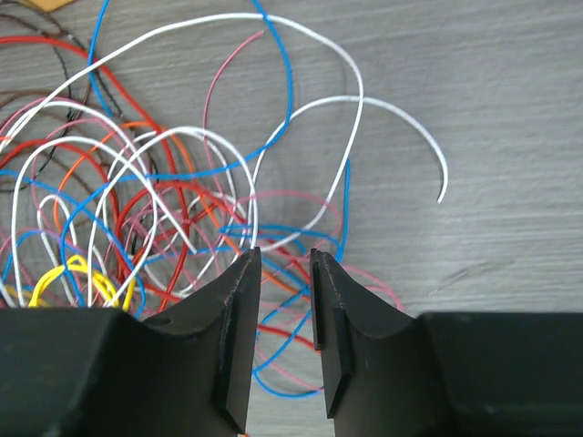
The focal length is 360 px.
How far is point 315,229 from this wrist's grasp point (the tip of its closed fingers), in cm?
6.8

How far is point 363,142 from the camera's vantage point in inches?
8.13

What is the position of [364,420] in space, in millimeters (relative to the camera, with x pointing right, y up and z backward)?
(13, -38, -66)

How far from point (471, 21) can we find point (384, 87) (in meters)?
0.057

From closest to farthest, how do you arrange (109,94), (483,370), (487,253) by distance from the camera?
1. (483,370)
2. (487,253)
3. (109,94)

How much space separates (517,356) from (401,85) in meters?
0.195

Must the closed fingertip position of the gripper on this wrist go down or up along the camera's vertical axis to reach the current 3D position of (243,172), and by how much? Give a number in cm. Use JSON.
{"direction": "up", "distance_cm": 4.6}

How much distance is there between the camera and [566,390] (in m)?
0.030

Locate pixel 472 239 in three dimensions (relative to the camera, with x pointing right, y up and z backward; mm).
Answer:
(103, -12, -203)

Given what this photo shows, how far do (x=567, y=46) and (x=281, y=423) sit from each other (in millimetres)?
275

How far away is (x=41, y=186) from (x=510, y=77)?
0.919ft

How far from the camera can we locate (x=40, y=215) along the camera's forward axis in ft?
0.778

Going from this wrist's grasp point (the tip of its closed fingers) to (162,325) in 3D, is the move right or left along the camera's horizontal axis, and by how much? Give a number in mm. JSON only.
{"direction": "left", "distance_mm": 22}

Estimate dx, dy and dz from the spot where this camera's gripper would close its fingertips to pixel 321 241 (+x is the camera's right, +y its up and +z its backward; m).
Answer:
(0.020, 0.004, -0.065)

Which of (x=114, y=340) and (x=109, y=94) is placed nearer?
(x=114, y=340)

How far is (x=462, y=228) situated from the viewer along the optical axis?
0.203 metres

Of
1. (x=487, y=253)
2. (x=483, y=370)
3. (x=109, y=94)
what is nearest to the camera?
(x=483, y=370)

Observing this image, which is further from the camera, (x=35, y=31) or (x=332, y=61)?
(x=35, y=31)

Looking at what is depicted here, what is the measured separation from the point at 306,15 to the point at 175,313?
0.189 m

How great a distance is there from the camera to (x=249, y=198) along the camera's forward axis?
0.216 m

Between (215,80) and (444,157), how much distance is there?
14.2 cm

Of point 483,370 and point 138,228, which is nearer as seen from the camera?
point 483,370

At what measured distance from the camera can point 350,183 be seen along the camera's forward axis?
210 mm

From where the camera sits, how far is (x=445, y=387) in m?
0.033

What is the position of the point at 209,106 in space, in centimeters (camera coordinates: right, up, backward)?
(-5.1, 6.8, -21.7)

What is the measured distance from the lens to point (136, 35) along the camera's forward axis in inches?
8.66

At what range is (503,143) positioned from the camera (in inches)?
7.70
